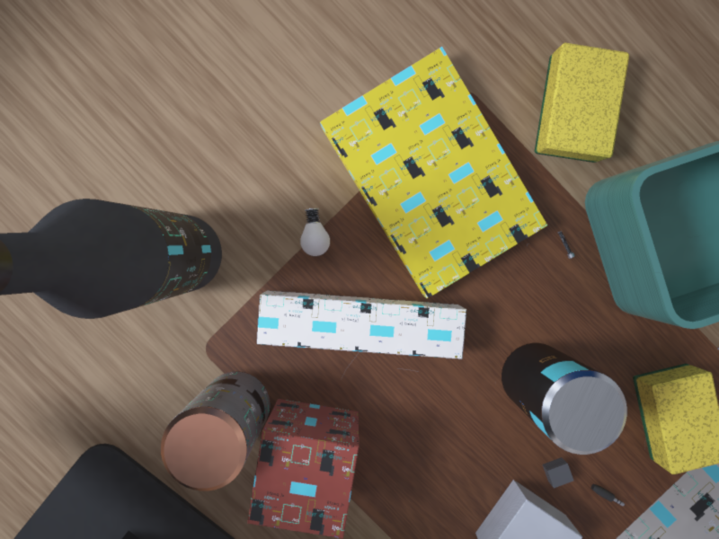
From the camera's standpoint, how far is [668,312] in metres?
0.438

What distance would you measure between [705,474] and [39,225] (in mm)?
1625

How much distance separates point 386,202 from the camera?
19.41 inches

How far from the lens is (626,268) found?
480mm

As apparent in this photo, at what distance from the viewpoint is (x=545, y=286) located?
0.526m

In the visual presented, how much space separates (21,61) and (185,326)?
0.978 ft

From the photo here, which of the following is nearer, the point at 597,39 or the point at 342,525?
the point at 342,525

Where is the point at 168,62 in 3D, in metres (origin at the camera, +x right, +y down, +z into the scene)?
(-0.183, -0.199, 0.513)

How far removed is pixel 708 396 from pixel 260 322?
41.9 cm

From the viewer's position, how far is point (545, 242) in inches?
20.62

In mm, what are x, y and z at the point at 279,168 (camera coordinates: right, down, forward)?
(-78, -98, 519)

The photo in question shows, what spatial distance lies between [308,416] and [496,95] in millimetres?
354

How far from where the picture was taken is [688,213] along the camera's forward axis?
0.521 metres

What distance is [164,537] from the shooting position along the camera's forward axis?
0.526m

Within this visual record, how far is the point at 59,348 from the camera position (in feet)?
1.724

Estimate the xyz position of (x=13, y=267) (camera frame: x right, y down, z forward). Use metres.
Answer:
(-0.156, -0.001, 0.241)

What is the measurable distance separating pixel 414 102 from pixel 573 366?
0.267 m

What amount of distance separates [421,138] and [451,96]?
47 mm

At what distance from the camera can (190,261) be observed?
1.383 feet

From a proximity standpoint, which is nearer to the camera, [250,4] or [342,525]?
[342,525]
